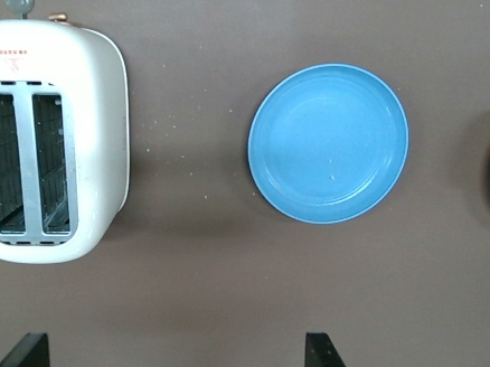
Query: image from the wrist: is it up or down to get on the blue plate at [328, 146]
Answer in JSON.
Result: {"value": "up"}
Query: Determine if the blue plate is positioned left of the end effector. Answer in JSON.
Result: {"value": false}
